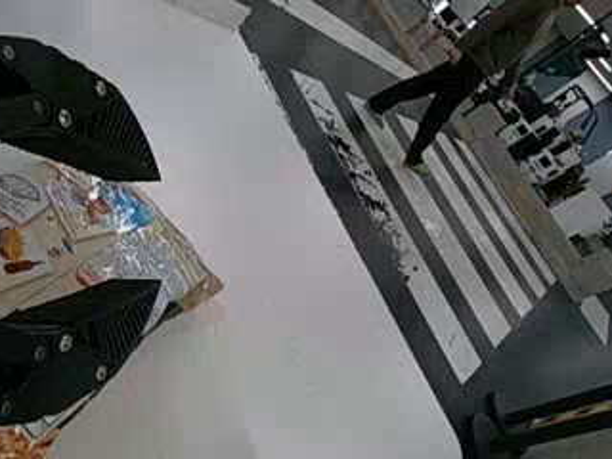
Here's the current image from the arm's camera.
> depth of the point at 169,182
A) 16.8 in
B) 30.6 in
A
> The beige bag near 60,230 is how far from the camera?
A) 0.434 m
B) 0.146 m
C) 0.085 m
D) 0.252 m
D
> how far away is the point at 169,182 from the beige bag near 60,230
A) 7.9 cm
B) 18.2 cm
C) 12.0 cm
B
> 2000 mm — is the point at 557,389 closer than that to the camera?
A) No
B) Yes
A
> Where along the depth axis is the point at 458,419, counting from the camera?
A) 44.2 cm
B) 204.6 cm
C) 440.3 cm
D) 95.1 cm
B
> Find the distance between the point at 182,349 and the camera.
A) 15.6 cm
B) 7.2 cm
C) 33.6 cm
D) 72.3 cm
C
